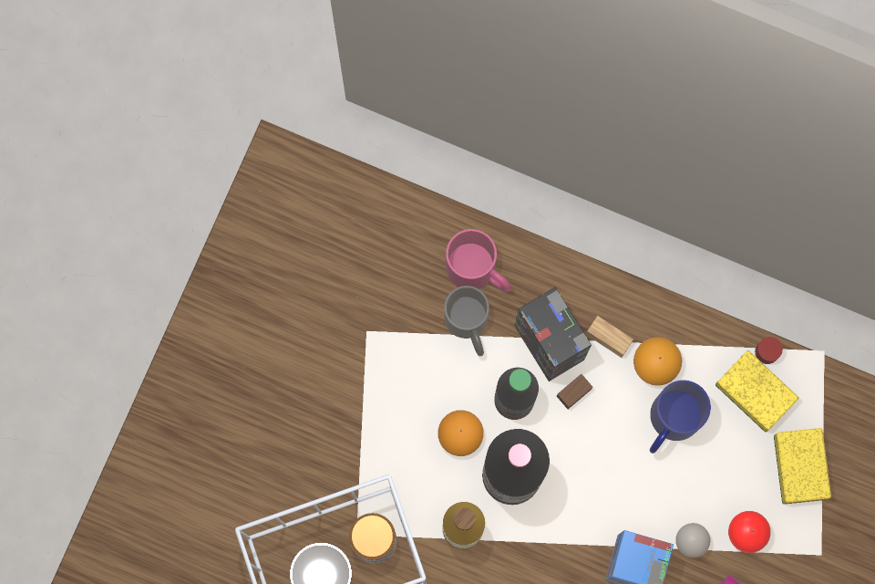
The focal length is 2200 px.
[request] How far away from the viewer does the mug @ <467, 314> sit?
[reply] approx. 330cm
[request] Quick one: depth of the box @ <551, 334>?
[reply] approx. 314cm
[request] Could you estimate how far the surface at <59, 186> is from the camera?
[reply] approx. 419cm
